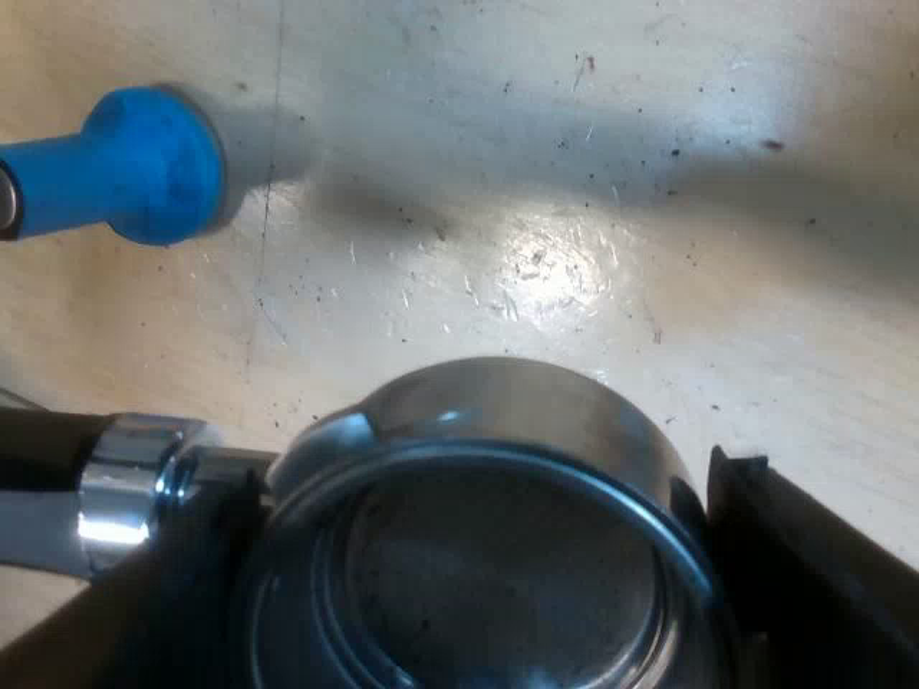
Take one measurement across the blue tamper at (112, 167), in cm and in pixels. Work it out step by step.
Real size ≈ 4.1 cm
Edge pixels: (112, 92), (112, 228)
Apparent size = 228 − 92 = 136 px
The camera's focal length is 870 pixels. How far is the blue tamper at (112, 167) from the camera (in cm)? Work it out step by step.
Distance from the camera = focal length × real size / apparent size = 870 × 4.1 / 136 = 26.2 cm
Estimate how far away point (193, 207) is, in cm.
28.0
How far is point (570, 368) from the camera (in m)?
0.26
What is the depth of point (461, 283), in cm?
26.8
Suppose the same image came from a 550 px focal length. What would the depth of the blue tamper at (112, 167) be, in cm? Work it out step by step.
Distance from the camera = focal length × real size / apparent size = 550 × 4.1 / 136 = 16.6 cm
